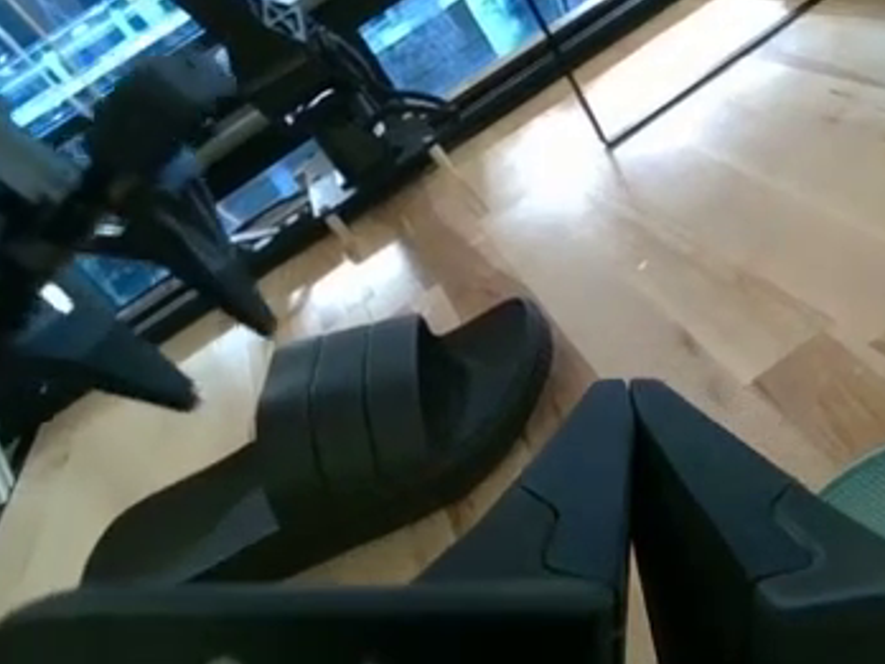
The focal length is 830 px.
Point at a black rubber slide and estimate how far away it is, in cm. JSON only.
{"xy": [397, 405], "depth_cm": 35.3}
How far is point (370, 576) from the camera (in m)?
0.346
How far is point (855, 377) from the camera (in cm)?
30.3
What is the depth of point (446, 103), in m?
0.755
